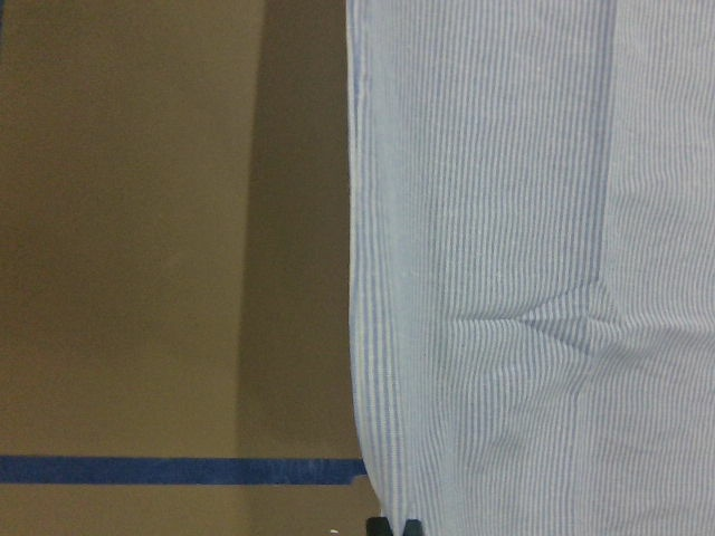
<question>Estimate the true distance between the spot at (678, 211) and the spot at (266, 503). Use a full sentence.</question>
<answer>The 3D distance between the spot at (678, 211) and the spot at (266, 503) comes to 20.9 centimeters.</answer>
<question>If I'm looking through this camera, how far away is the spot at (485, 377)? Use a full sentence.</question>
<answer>The spot at (485, 377) has a depth from the camera of 20.9 centimeters.</answer>
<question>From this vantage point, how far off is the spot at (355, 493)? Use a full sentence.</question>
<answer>From the viewpoint of this photo, the spot at (355, 493) is 20.3 centimeters away.</answer>
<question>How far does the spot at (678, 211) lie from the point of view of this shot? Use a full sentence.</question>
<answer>As far as I can tell, the spot at (678, 211) is 22.5 centimeters from the camera.</answer>
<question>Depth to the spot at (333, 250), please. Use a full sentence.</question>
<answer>Measured from the camera, the spot at (333, 250) is 19.8 centimeters away.</answer>
